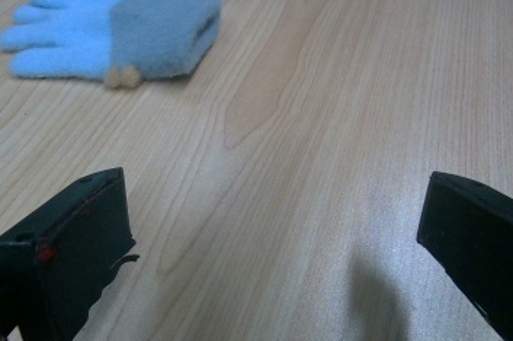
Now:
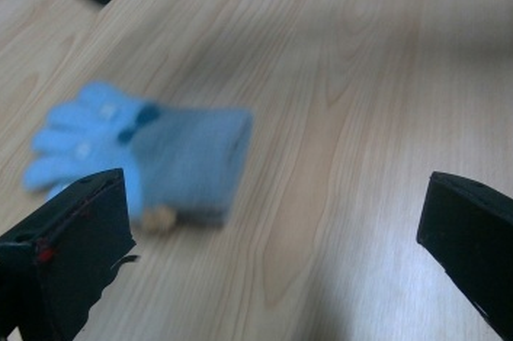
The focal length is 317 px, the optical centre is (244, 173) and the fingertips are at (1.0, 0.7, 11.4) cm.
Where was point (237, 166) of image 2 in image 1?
[209, 35]
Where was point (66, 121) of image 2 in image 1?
[48, 2]
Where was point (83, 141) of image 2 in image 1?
[63, 12]
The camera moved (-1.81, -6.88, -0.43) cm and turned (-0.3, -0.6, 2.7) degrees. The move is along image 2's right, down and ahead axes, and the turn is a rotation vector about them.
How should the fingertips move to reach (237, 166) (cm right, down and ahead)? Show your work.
Same point in image 1: (209, 35)
Lens distortion: small
Corrected for the turn = (209, 35) rotated by (0.3, 0.6, -2.7) degrees = (206, 35)
Parallax in y = 35 - 166 = -131 px
Pixels from centre = 35 - 173 = -138 px
Depth = (focal length × move down - pixels from centre × move ahead) / parallax = (317 × (-6.88) - (-138) × (-0.43)) / (-131) = (-2180.96 - 59.34) / (-131) = -2240.3 / (-131) = 17.1 cm
Right of the camera = (x - centre x) × depth / focal length = (237 - 244) × 17.1 / 317 = -0.4 cm
Down from the camera = (y - centre y) × depth / focal length = (166 - 173) × 17.1 / 317 = -0.4 cm
Offset = (right, down, depth) - fingertips = (-0.4, -0.4, 17.1) - (1.0, 0.7, 11.4) = (-1.4, -1.1, 5.7) cm
Would the fingertips close on that exact spot? no
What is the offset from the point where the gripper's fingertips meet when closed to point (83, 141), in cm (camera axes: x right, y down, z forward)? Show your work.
Same point in image 1: (63, 12)
Lens distortion: small
Corrected for the turn = (63, 12) rotated by (0.3, 0.6, -2.7) degrees = (60, 19)
Parallax in y = 19 - 141 = -122 px
Pixels from centre = 19 - 173 = -154 px
Depth = (focal length × move down - pixels from centre × move ahead) / parallax = (317 × (-6.88) - (-154) × (-0.43)) / (-122) = (-2180.96 - 66.22) / (-122) = -2247.18 / (-122) = 18.4 cm
Right of the camera = (x - centre x) × depth / focal length = (83 - 244) × 18.4 / 317 = -9.3 cm
Down from the camera = (y - centre y) × depth / focal length = (141 - 173) × 18.4 / 317 = -1.9 cm
Offset = (right, down, depth) - fingertips = (-9.3, -1.9, 18.4) - (1.0, 0.7, 11.4) = (-10.3, -2.6, 7.0) cm
Would the fingertips close on that exact spot? no
